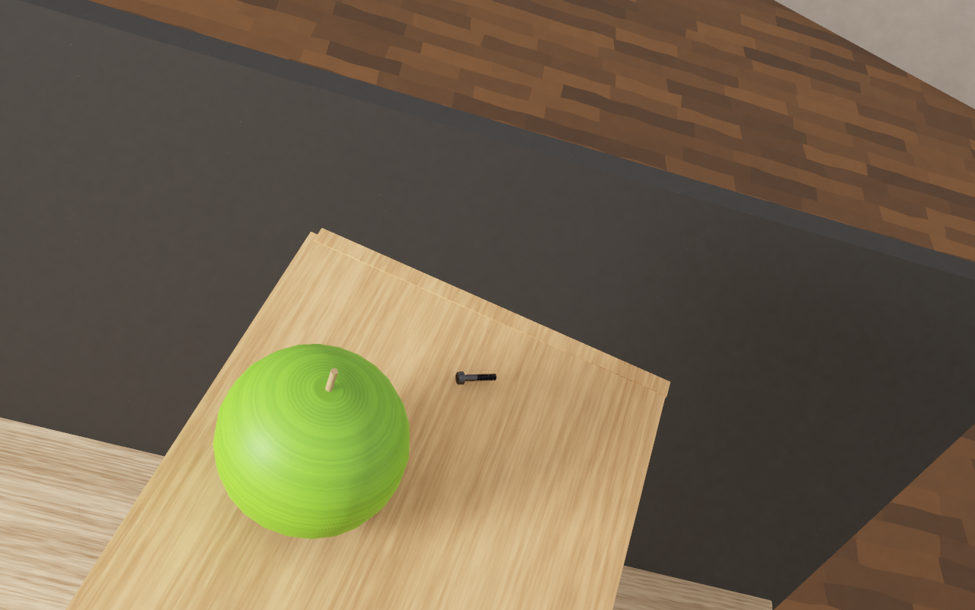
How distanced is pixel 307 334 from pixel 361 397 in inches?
3.89

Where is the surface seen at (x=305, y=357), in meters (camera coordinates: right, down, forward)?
(-0.063, 0.018, 0.384)

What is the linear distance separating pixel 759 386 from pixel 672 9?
2.61 m

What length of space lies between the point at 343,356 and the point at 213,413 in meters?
0.07

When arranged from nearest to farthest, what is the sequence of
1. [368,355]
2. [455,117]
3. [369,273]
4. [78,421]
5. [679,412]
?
1. [368,355]
2. [369,273]
3. [455,117]
4. [679,412]
5. [78,421]

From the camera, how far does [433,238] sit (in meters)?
0.82

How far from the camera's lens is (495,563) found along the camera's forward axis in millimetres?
424

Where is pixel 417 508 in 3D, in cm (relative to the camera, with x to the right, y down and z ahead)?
(-2.7, 7.9, 43.0)

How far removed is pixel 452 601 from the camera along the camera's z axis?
409 millimetres

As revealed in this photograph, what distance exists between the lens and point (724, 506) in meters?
1.05

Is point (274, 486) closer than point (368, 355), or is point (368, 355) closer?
point (274, 486)

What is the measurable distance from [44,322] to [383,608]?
64.6 centimetres

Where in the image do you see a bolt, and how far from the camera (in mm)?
[473, 377], 475 mm

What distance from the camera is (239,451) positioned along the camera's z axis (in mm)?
370

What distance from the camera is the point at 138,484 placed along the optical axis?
1.05 m

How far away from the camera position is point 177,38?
72.4 cm

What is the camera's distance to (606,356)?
20.08 inches

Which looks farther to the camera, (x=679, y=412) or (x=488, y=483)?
(x=679, y=412)
